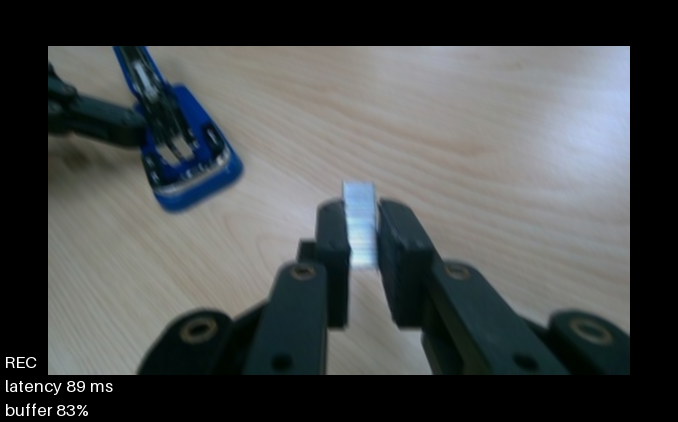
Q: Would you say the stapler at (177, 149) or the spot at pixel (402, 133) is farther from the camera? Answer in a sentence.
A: Between the stapler at (177, 149) and the spot at pixel (402, 133), the object deeper in the scene is the spot at pixel (402, 133).
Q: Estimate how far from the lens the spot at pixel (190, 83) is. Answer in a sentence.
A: The depth of the spot at pixel (190, 83) is 282 mm.
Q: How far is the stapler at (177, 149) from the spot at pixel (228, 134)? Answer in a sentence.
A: The real-world distance between the stapler at (177, 149) and the spot at pixel (228, 134) is approximately 61 mm.
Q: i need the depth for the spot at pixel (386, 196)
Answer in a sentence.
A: The camera depth at the spot at pixel (386, 196) is 175 mm.
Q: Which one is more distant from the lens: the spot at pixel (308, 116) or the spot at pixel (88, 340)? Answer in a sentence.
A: Of the two, the spot at pixel (308, 116) and the spot at pixel (88, 340), the farther is the spot at pixel (308, 116).
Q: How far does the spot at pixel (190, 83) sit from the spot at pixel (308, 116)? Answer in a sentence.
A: Measured point to point, the spot at pixel (308, 116) and the spot at pixel (190, 83) are 138 mm apart.
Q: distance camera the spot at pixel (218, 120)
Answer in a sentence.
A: The estimated depth of the spot at pixel (218, 120) from the camera is 241 mm.
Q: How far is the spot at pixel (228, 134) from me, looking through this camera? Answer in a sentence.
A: Measured from the camera, the spot at pixel (228, 134) is 229 mm away.
